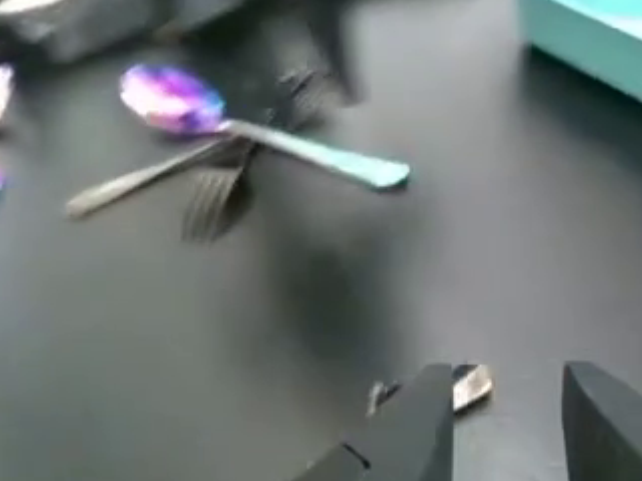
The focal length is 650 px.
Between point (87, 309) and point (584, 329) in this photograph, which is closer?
point (584, 329)

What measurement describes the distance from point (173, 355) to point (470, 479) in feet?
0.490

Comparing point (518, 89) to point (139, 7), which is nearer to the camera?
point (139, 7)

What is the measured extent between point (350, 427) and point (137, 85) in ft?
0.882

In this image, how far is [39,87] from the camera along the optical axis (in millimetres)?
519

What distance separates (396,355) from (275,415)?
0.057 meters

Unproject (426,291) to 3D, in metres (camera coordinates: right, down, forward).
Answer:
(0.051, 0.025, 0.312)

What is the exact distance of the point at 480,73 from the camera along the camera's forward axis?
1.441 ft

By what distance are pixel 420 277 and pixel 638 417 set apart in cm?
24.4

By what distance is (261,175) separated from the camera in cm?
40.1

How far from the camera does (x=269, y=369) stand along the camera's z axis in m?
0.298

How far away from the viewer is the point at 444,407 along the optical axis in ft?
0.277

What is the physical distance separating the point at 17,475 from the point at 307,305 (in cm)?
13.8

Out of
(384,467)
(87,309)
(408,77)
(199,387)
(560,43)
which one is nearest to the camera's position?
(384,467)

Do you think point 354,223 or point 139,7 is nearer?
point 139,7

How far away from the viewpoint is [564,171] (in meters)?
0.353

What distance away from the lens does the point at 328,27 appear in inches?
13.55

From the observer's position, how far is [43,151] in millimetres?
459

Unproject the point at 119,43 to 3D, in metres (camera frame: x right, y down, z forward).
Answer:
(-0.151, -0.151, 0.550)

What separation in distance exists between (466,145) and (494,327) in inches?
5.45

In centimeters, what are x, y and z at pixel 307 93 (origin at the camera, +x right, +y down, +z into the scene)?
(-0.6, -9.8, 45.4)

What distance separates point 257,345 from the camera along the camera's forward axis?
309 millimetres

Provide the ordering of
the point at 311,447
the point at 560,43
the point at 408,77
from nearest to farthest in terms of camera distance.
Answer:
1. the point at 311,447
2. the point at 560,43
3. the point at 408,77
